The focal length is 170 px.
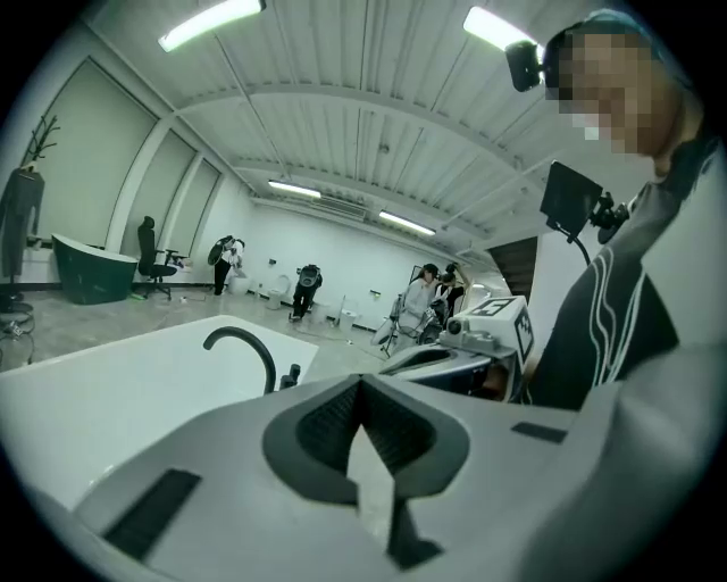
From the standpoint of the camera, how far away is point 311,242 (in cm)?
416.2

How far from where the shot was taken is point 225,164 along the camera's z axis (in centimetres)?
250.0

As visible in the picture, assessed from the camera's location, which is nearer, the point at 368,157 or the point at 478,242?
the point at 368,157

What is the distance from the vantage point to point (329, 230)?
4157 millimetres

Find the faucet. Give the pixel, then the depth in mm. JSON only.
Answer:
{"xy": [265, 355], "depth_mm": 325}

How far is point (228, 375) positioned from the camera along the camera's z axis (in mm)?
828

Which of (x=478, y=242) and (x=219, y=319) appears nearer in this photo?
(x=219, y=319)

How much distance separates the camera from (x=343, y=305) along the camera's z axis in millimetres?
4283

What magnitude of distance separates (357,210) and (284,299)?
279.6 cm

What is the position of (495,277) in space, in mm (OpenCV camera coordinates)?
(3781, -337, 4160)

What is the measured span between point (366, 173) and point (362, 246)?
1924mm

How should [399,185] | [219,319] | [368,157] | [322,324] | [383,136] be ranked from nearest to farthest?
[219,319]
[383,136]
[368,157]
[399,185]
[322,324]

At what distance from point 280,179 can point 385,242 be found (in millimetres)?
2840

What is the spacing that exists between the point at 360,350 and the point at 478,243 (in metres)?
3.068

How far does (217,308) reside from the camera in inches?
97.61

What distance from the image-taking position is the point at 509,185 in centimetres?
157.5

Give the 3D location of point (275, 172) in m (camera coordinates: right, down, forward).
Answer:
(-1.597, -2.160, 2.591)

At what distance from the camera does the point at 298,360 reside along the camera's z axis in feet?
2.767
